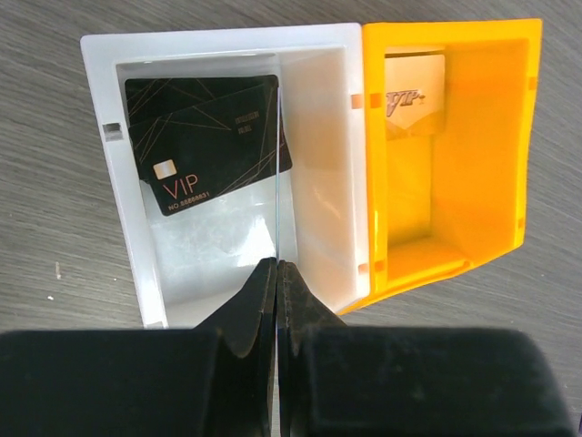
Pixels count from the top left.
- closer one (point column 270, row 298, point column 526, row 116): Point column 270, row 298.
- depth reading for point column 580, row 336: 47.4cm.
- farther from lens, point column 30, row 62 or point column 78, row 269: Point column 78, row 269.
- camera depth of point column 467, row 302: 37.9cm.
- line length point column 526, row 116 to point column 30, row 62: 28.0cm.
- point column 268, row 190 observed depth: 26.5cm.
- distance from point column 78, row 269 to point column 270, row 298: 18.0cm.
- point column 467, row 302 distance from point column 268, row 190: 23.8cm.
